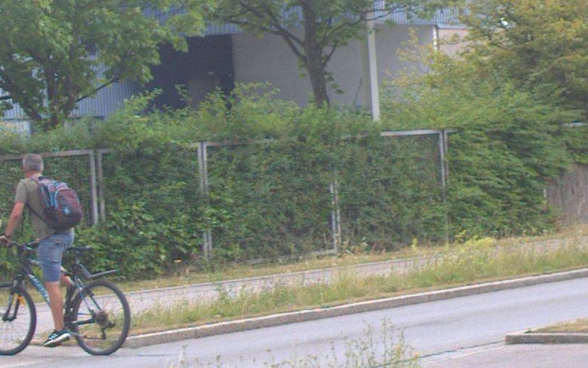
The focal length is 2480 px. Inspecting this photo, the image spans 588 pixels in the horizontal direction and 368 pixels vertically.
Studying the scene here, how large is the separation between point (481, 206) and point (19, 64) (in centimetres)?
836

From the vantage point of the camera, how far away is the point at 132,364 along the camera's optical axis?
2080cm

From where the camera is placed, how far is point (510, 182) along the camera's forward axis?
38618 millimetres

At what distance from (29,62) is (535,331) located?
13600 mm

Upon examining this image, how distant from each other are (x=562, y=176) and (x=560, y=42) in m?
2.43

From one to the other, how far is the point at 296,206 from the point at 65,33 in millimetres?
4618

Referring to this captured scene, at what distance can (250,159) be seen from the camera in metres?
33.7

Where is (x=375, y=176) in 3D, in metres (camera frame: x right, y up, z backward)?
(1.17, 0.11, -36.03)

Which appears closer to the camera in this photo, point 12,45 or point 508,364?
point 508,364

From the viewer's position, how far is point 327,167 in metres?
35.1

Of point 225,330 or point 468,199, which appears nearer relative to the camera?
point 225,330

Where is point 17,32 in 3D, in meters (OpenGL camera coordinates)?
(-3.56, 1.94, -31.98)

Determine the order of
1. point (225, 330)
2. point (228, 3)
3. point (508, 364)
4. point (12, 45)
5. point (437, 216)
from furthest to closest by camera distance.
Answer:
1. point (437, 216)
2. point (228, 3)
3. point (12, 45)
4. point (225, 330)
5. point (508, 364)

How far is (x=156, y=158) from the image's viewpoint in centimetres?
3252

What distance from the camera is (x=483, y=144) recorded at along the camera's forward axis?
3831 cm

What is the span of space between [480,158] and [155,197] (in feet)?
24.4

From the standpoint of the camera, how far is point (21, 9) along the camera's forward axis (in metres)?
33.3

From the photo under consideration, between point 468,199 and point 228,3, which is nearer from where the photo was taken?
point 228,3

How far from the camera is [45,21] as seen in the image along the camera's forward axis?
103ft

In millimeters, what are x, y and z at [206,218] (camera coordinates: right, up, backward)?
(-1158, -446, -33063)

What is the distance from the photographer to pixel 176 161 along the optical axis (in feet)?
108

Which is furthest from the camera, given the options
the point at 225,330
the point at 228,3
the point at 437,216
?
the point at 437,216

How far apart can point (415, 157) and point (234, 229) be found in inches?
179
